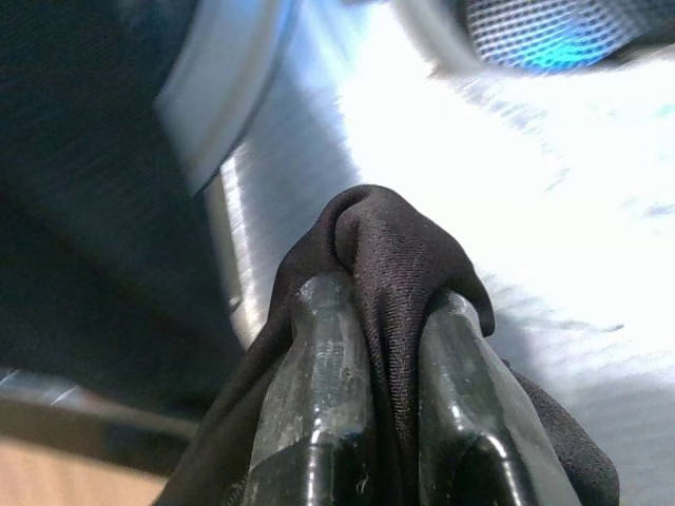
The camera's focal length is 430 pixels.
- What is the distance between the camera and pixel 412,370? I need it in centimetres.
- Pixel 412,370 sits about 6.9 centimetres away.
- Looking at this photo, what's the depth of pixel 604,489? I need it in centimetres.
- The depth is 8.4 centimetres.
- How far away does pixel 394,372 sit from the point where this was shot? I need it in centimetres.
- 6.9 centimetres from the camera.
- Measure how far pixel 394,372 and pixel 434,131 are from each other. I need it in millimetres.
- It's about 148 millimetres.
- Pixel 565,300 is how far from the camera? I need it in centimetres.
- Looks like 18.6 centimetres.
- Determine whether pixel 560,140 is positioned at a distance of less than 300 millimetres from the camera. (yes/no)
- yes
